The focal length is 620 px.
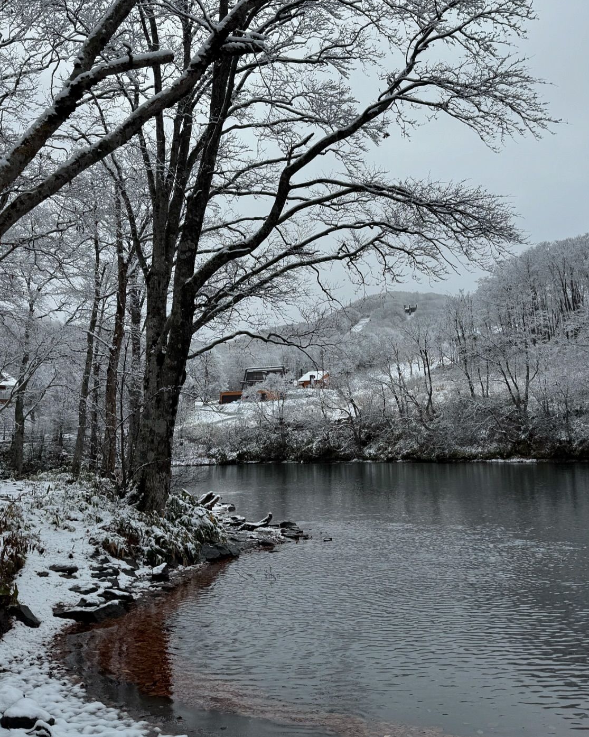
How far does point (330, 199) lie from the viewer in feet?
37.9

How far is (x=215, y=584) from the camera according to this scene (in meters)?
10.5

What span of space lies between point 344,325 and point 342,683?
9.37 m

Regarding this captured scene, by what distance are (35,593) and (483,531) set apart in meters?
10.8

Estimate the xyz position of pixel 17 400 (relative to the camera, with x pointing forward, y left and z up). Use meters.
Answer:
(20.20, 8.90, -1.03)

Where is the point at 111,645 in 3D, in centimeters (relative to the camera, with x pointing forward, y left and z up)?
(699, 203, -309)

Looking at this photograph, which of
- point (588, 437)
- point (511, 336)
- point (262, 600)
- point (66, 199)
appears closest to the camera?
point (262, 600)

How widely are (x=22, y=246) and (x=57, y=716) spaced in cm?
803

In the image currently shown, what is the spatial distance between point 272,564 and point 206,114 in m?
8.81

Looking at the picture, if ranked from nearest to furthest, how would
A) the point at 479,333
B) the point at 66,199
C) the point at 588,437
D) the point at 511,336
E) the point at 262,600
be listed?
1. the point at 262,600
2. the point at 66,199
3. the point at 588,437
4. the point at 511,336
5. the point at 479,333

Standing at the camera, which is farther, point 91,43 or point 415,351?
point 415,351

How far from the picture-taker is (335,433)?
158ft

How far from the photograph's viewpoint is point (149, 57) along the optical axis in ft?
15.8

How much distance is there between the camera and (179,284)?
12110 millimetres

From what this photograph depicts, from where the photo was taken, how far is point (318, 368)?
15.0 meters

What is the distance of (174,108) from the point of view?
36.2 feet

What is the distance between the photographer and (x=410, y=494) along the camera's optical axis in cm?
2401

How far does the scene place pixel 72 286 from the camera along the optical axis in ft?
54.5

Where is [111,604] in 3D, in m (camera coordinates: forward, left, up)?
(8.26, 2.41, -3.11)

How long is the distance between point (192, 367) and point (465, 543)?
1360 centimetres

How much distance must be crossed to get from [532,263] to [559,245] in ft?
14.0

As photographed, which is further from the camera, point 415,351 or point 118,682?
point 415,351

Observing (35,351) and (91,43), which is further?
(35,351)
